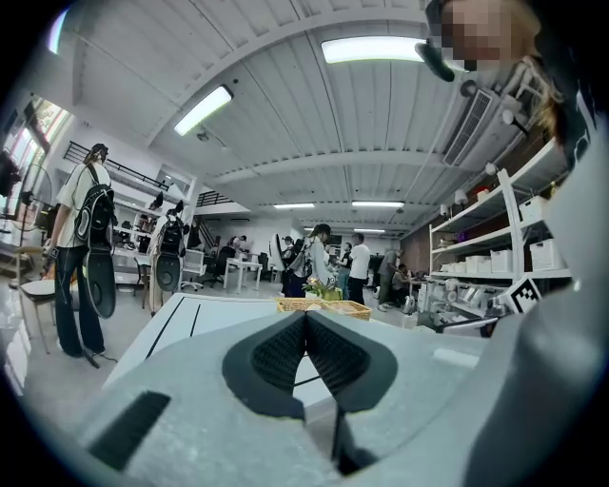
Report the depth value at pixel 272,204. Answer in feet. 16.9 feet
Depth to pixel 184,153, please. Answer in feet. 8.0 feet
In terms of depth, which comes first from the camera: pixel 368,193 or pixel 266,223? Pixel 368,193
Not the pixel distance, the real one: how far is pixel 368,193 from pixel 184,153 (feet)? 15.5 feet
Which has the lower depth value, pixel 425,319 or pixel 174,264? Pixel 174,264
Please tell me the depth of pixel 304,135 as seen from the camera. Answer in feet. 6.8 feet
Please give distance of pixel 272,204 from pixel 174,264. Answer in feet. 13.4 feet
